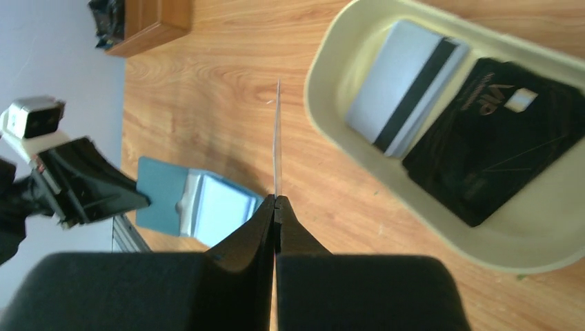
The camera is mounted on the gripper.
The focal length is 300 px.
The camera sees the spot at (323, 114) at a depth of 24 cm.
The spot at (357, 122) appears at a camera distance of 24 cm.
Of the spot at (578, 188) and the spot at (87, 155), the one nearer the lens is the spot at (578, 188).
The spot at (539, 114) is at a depth of 16 cm.
